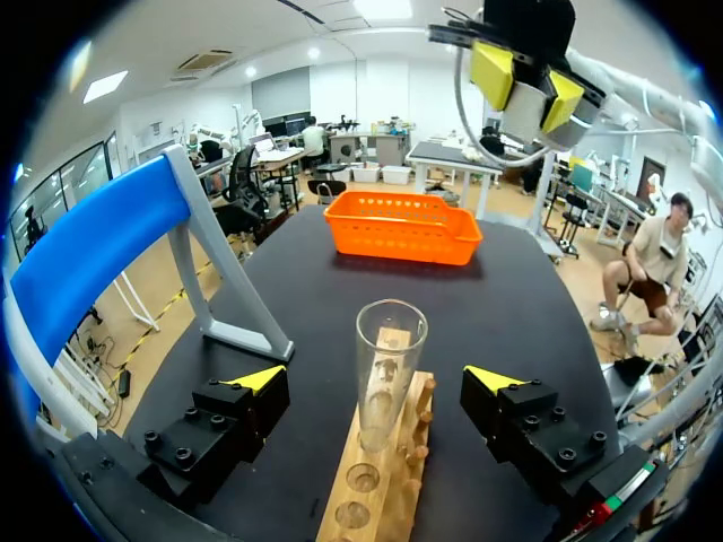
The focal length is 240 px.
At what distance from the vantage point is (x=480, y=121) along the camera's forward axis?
3.775 metres

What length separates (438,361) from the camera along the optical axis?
285mm

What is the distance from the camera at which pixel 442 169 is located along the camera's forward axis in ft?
12.661

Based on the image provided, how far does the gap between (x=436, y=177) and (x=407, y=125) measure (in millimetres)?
1064

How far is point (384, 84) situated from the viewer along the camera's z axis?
3.586 meters

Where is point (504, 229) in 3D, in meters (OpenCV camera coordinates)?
(0.362, -0.146, 0.581)

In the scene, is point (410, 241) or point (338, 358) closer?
point (338, 358)

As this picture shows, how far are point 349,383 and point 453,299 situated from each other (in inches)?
8.36

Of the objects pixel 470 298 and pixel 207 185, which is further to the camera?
pixel 207 185

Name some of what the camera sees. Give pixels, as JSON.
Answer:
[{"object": "stopper", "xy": [526, 110]}]

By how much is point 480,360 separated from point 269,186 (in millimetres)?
2933

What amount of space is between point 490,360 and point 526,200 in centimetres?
423.0

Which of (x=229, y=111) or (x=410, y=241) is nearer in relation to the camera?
(x=410, y=241)

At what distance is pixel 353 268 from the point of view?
1.444 feet

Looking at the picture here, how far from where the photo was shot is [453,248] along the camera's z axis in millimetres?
416

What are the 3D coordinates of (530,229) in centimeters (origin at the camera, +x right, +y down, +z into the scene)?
(160.4, -53.9, 203.1)

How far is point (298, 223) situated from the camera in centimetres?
59.4

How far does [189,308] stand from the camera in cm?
139.9
